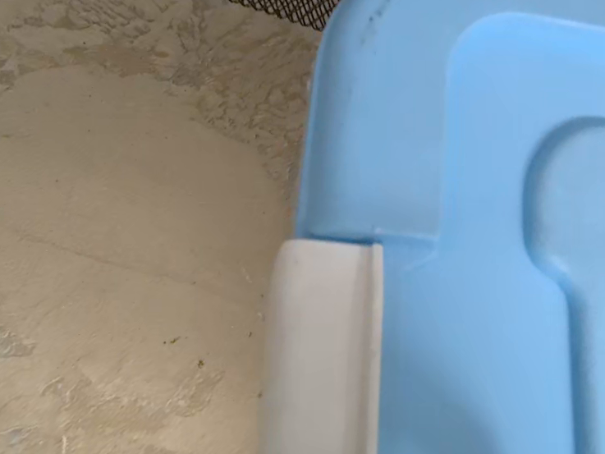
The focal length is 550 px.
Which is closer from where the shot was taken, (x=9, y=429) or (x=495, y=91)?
(x=495, y=91)

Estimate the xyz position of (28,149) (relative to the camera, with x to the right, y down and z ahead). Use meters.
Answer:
(-0.133, -0.036, 0.297)

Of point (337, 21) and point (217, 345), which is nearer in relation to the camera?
point (337, 21)

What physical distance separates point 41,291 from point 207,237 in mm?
76

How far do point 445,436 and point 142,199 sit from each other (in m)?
0.23

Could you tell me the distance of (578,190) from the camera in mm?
108

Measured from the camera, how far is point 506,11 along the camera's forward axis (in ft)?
0.38

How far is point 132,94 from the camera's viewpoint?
309 mm

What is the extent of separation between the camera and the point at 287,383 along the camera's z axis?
0.09m

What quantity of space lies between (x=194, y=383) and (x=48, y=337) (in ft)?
0.22

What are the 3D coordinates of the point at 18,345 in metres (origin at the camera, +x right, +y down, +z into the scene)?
(-0.124, 0.049, 0.269)

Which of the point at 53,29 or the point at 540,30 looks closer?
the point at 540,30

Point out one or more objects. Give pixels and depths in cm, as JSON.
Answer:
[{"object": "white latch", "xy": [315, 384], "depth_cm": 9.1}]

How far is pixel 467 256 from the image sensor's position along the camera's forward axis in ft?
0.34

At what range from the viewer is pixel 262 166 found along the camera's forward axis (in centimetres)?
30.1

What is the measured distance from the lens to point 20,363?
0.27 m

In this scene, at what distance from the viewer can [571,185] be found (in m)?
0.11
